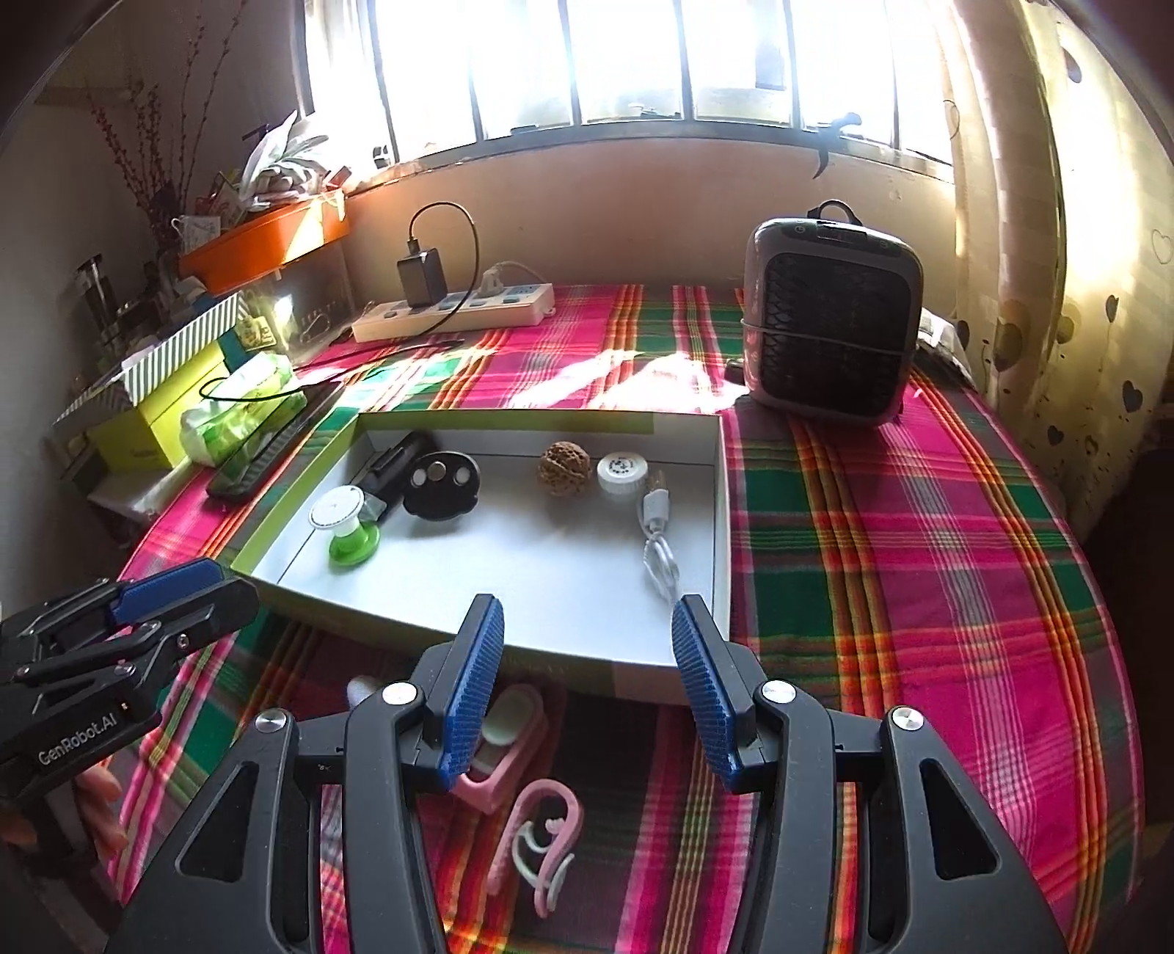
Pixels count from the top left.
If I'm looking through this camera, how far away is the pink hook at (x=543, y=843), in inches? 4.7in
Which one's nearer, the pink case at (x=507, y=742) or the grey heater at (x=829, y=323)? the pink case
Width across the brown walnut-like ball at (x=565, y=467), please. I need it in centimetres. 2.8cm
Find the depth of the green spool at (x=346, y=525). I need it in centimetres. 21.8cm
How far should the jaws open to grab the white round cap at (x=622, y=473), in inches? 1.0in
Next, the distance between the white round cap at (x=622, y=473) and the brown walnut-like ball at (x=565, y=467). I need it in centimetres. 3.0cm
